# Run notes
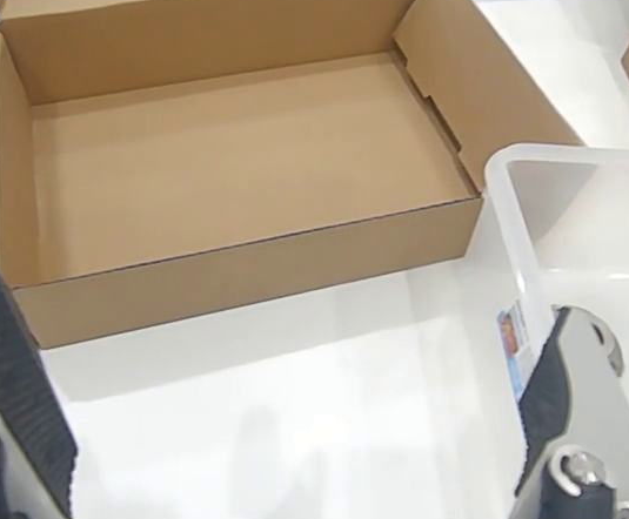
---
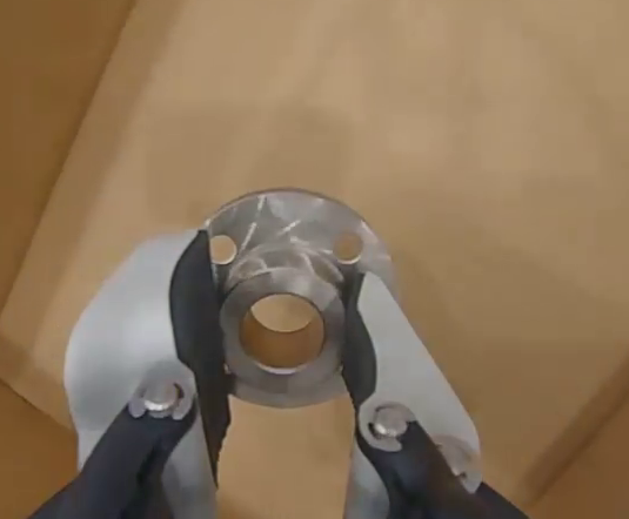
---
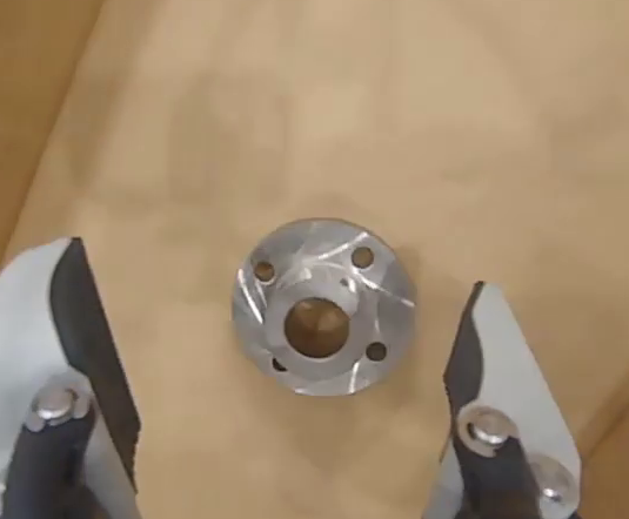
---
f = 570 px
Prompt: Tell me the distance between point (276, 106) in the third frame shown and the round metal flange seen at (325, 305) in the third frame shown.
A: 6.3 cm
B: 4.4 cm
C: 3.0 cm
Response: A

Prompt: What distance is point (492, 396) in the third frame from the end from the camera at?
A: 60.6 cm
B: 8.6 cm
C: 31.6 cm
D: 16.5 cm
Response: C

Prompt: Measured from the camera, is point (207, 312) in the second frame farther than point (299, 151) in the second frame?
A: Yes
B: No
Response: B

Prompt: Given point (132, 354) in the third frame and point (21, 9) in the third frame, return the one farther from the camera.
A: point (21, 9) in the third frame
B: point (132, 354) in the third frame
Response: B

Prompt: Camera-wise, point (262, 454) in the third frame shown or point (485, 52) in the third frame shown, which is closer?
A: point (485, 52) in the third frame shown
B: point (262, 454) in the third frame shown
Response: A

